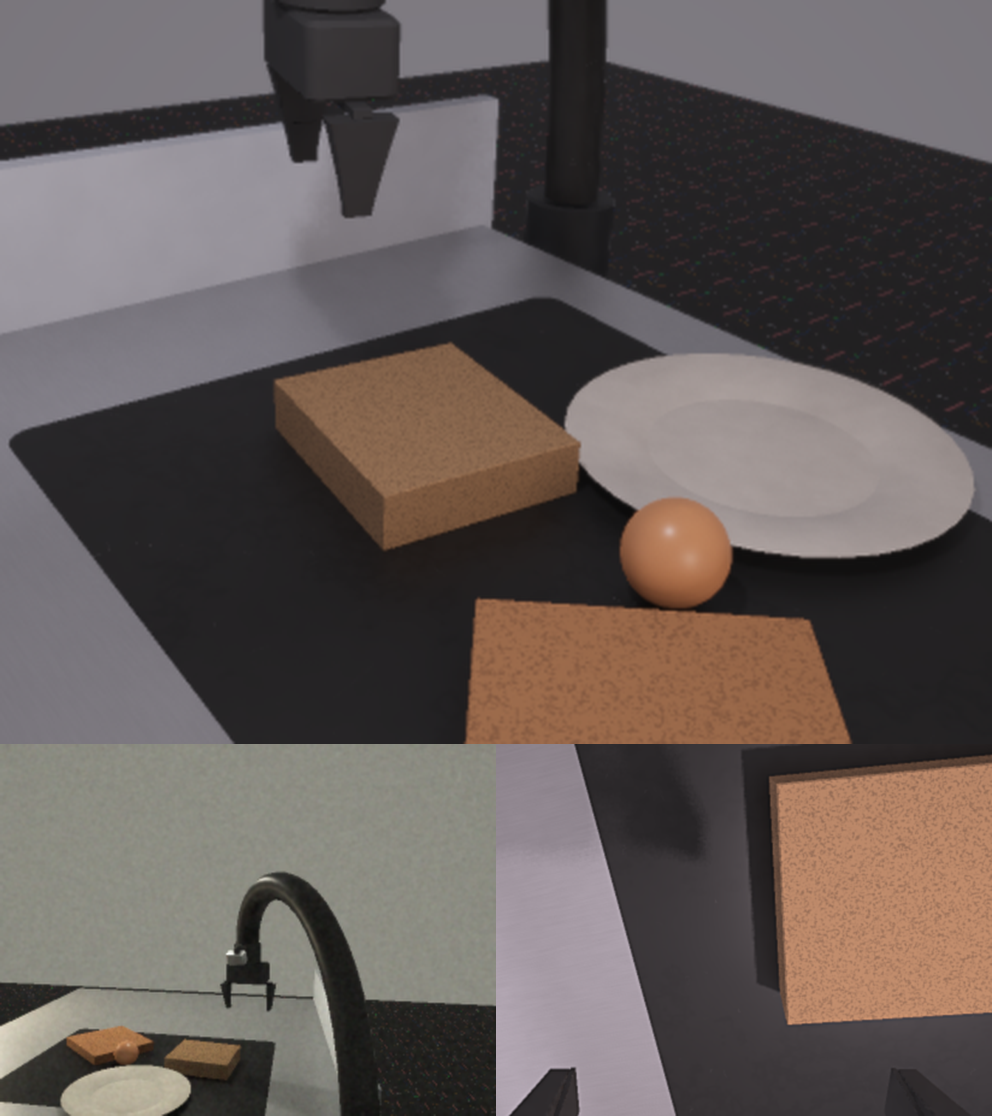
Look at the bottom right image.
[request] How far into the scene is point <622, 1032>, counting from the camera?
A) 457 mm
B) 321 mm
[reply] B
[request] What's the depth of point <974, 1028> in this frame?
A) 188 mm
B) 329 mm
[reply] B
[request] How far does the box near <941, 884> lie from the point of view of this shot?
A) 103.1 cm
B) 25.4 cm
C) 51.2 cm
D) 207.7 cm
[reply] B
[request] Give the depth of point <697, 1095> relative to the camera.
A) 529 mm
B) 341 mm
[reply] B
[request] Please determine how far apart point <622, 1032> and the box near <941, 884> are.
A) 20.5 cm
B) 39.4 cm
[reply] A
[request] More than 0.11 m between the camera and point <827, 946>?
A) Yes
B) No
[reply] A
